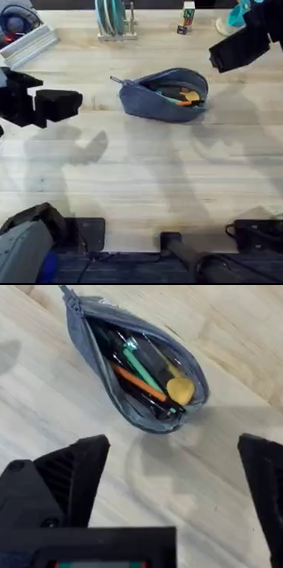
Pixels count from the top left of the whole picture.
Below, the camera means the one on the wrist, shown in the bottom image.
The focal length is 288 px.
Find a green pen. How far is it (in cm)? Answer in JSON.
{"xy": [142, 368], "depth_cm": 40.7}
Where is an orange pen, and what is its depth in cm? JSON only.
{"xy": [137, 384], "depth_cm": 40.6}
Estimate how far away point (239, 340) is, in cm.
43.8
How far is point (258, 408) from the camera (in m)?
0.443
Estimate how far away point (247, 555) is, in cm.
45.5
